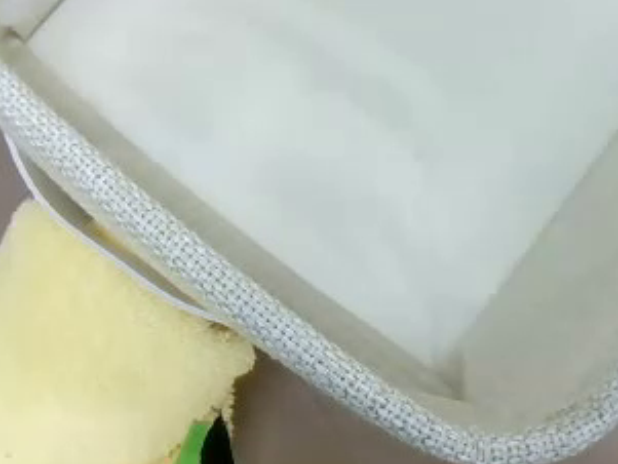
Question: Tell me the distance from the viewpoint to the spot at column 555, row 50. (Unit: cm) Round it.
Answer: Somewhere near 26cm.

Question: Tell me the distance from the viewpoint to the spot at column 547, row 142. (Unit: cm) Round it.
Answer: Somewhere near 26cm.

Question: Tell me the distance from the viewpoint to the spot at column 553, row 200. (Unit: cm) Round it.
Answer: Somewhere near 25cm.

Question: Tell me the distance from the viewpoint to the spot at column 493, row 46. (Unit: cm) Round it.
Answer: Somewhere near 26cm.

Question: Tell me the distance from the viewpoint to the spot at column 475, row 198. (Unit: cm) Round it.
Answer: Somewhere near 25cm.

